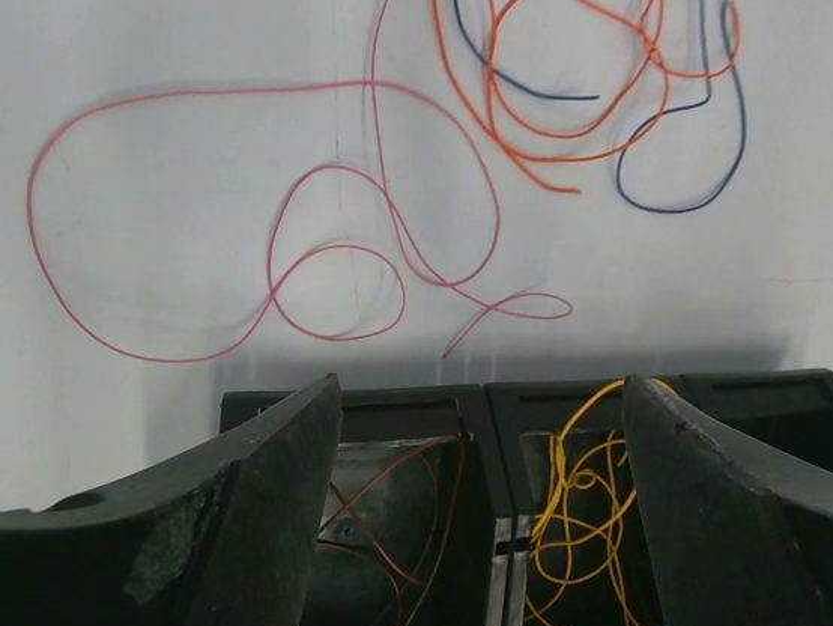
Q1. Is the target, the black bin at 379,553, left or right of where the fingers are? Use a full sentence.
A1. In this image, the black bin at 379,553 sits on the gripper's left.

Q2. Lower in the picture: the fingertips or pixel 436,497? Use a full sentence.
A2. In the picture, pixel 436,497 appears lower than the fingertips.

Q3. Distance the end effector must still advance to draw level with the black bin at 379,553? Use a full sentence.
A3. The fingertips would draw level with the black bin at 379,553 after a forward move of 2.5 centimeters.

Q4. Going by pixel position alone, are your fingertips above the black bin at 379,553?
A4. Yes.

